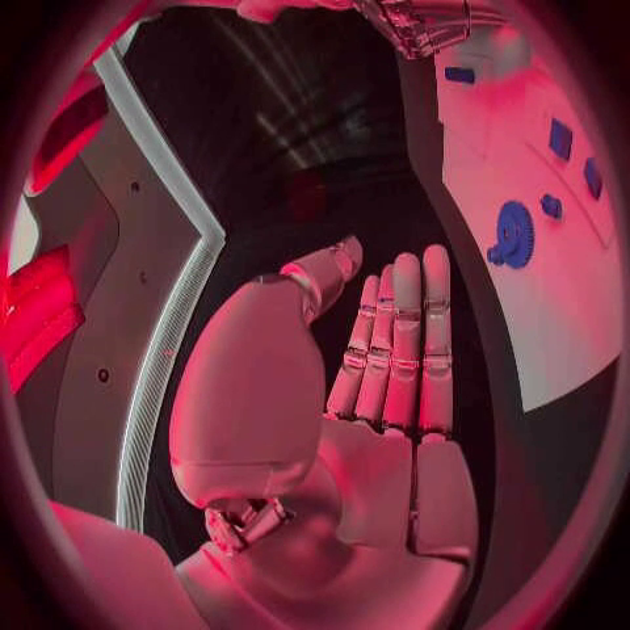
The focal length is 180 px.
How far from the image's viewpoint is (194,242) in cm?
101.4

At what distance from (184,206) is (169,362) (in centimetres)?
78.9

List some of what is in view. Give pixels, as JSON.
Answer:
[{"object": "gear", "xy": [512, 234]}]

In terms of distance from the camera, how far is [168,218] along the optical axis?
82.3cm

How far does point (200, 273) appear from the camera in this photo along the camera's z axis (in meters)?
1.029

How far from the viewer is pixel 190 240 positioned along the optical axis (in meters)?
0.987

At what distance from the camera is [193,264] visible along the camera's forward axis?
3.281 ft

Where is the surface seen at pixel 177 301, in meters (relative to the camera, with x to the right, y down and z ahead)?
(-0.858, -0.069, 0.900)

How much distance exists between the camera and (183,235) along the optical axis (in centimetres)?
93.2

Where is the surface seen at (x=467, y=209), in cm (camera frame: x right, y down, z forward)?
(27.7, -15.7, 23.9)

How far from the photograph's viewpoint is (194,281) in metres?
0.997

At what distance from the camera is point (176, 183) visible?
805mm
